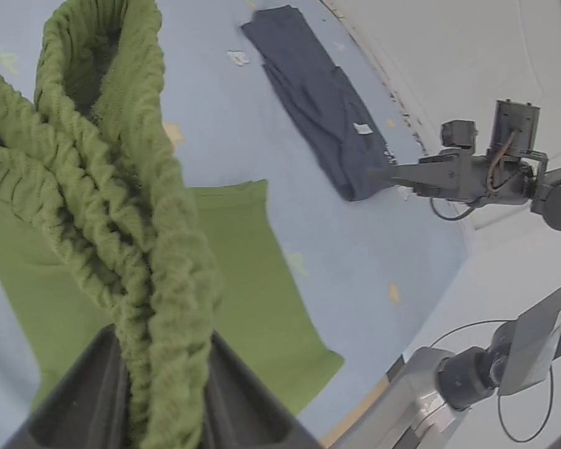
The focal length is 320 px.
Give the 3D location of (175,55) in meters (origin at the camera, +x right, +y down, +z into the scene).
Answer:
(-0.146, -0.253, 0.425)

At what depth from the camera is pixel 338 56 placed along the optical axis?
771 mm

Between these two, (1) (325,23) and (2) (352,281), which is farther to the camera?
(1) (325,23)

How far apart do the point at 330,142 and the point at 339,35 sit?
17.92 inches

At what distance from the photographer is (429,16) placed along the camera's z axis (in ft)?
2.519

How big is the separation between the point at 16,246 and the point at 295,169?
39.6 cm

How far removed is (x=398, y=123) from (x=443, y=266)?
36.0cm

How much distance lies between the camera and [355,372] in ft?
1.510

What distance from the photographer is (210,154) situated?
0.408 m

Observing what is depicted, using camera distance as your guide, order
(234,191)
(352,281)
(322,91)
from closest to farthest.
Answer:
(234,191), (352,281), (322,91)

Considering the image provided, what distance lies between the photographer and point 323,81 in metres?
0.627

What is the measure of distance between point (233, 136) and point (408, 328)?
433 millimetres

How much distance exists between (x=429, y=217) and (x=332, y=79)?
1.215ft

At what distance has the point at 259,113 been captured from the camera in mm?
500

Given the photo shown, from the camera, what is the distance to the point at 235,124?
45.5cm

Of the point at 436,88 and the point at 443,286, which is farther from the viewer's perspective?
the point at 436,88

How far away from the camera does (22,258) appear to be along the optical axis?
0.704 ft

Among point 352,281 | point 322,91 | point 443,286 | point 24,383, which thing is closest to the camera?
point 24,383

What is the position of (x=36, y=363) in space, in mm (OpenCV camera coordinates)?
(-191, 131, 215)

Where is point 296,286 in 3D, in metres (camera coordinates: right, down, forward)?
(0.021, 0.078, 0.427)

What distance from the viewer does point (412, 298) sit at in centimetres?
60.5

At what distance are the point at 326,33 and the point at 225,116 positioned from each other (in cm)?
52.7
